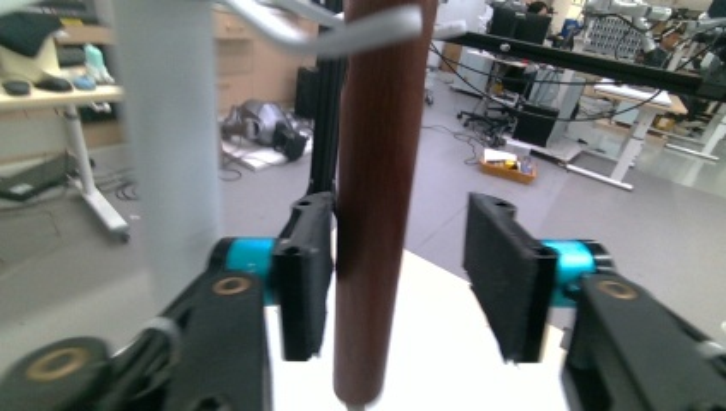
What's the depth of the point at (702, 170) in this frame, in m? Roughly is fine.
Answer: 3.69 meters
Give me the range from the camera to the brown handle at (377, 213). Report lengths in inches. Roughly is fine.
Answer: 4 inches
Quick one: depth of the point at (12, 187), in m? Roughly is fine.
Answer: 1.74 meters
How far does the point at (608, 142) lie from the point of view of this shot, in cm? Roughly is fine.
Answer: 381 centimeters
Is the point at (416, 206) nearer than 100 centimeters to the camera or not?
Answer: No
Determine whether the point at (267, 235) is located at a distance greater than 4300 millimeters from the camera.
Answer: No
